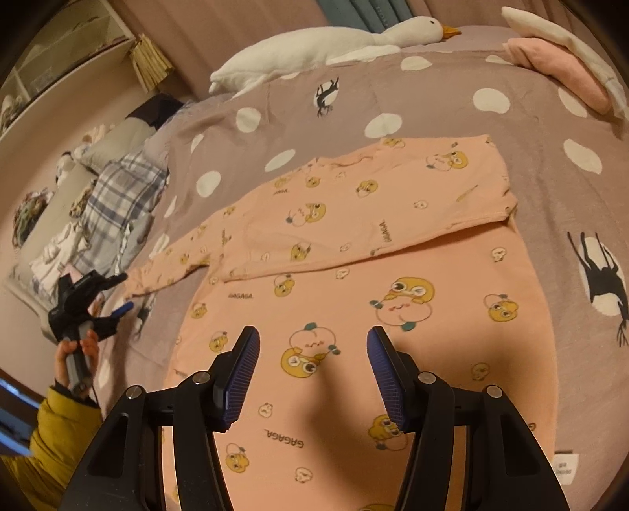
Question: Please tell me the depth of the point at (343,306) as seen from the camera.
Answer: 18.5 centimeters

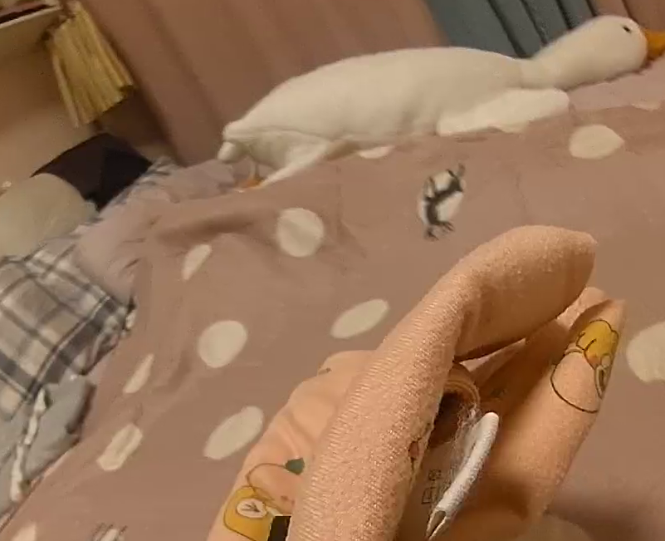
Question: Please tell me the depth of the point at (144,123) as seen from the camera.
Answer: 172.5 centimeters

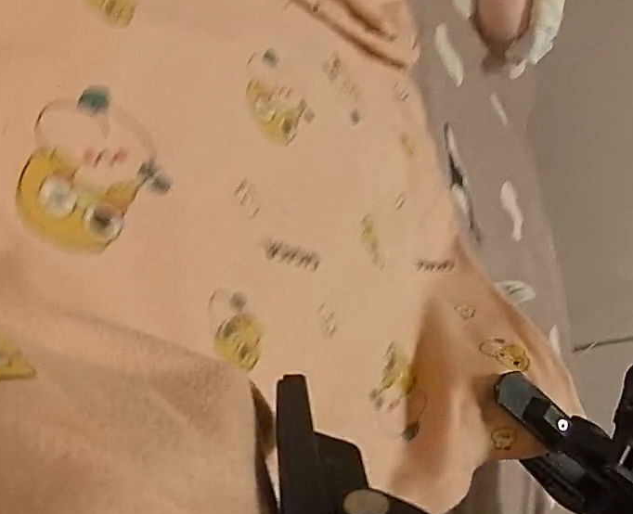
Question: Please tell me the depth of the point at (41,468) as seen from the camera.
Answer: 6.0 centimeters

